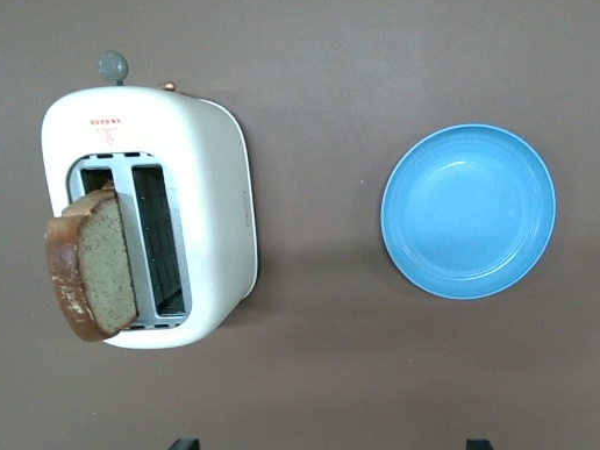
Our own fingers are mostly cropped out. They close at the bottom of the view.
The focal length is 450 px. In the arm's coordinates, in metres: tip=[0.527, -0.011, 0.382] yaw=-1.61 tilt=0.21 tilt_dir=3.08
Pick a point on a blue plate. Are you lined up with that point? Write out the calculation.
Blue plate: pixel (469, 200)
Where the gripper would land: (355, 235)
Gap right in the picture ≈ 0.133 m
Gap up in the picture ≈ 0.039 m
Picture right, in the arm's axes = (cos(yaw), sin(yaw)) = (cos(-1.61), sin(-1.61)) = (-0.039, -0.999)
Picture up, in the arm's axes = (-sin(yaw), cos(yaw)) = (0.999, -0.039)
Move = gap right * picture right + gap up * picture up = 0.133 * (-0.039, -0.999) + 0.039 * (0.999, -0.039) = (0.034, -0.134) m
Target = tip + move = (0.527, -0.011) + (0.034, -0.134) = (0.561, -0.145) m
Distance to move = sqrt(0.034^2 + (-0.134)^2) = 0.138 m
Lined up (within 0.02 m)? 0.138 >= 0.02, so no
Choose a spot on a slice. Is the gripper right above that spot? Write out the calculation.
Slice: pixel (86, 247)
Where the gripper would land: (355, 235)
Gap right in the picture ≈ -0.186 m
Gap up in the picture ≈ 0.040 m (as if seen from straight overhead; perspective puts the point's pixel below the landing spot)
Picture right, in the arm's axes = (cos(yaw), sin(yaw)) = (cos(-1.61), sin(-1.61)) = (-0.039, -0.999)
Picture up, in the arm's axes = (-sin(yaw), cos(yaw)) = (0.999, -0.039)
Move = gap right * picture right + gap up * picture up = -0.186 * (-0.039, -0.999) + 0.040 * (0.999, -0.039) = (0.047, 0.184) m
Target = tip + move = (0.527, -0.011) + (0.047, 0.184) = (0.574, 0.173) m
Distance to move = sqrt(0.047^2 + 0.184^2) = 0.190 m
Lined up (within 0.02 m)? 0.190 >= 0.02, so no
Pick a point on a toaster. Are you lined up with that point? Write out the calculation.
Toaster: pixel (169, 148)
Where the gripper would land: (355, 235)
Gap right in the picture ≈ -0.142 m
Gap up in the picture ≈ 0.106 m
Picture right, in the arm's axes = (cos(yaw), sin(yaw)) = (cos(-1.61), sin(-1.61)) = (-0.039, -0.999)
Picture up, in the arm's axes = (-sin(yaw), cos(yaw)) = (0.999, -0.039)
Move = gap right * picture right + gap up * picture up = -0.142 * (-0.039, -0.999) + 0.106 * (0.999, -0.039) = (0.111, 0.138) m
Target = tip + move = (0.527, -0.011) + (0.111, 0.138) = (0.638, 0.127) m
Distance to move = sqrt(0.111^2 + 0.138^2) = 0.177 m
Lined up (within 0.02 m)? 0.177 >= 0.02, so no
